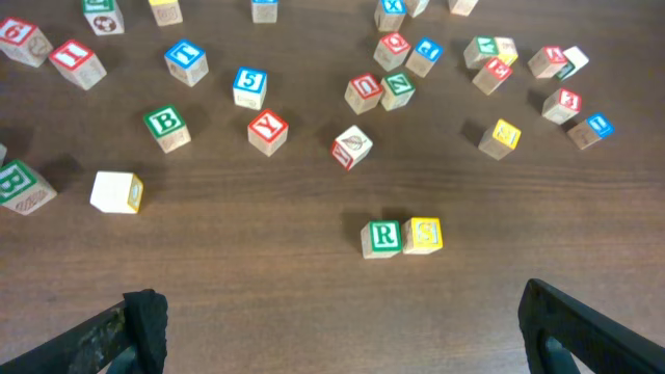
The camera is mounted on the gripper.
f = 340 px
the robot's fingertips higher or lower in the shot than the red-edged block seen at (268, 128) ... lower
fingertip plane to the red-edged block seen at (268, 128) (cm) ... 26
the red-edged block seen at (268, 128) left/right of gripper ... left
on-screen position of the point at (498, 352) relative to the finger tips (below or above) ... below
